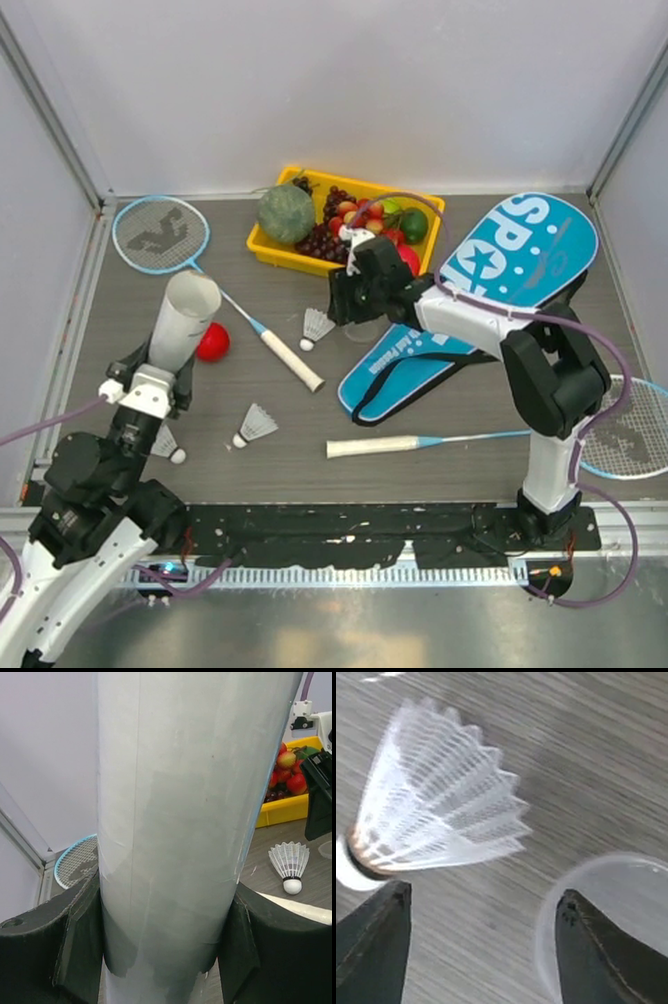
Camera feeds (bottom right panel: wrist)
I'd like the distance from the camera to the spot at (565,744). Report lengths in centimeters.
20.6 cm

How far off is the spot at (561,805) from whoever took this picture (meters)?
0.209 m

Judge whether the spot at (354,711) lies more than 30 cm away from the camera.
No

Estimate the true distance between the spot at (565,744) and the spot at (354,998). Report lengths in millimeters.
141 mm

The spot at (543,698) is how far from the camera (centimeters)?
20.7 cm

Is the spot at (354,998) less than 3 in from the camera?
No

